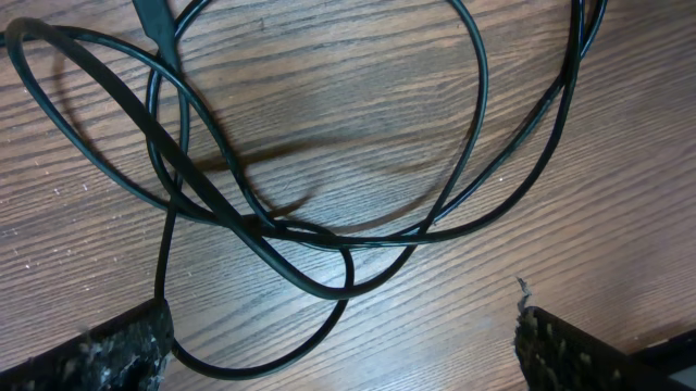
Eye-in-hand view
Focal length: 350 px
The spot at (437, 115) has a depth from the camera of 19.6 centimetres.
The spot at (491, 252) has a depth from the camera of 24.4 centimetres.
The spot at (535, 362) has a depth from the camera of 8.6 centimetres.
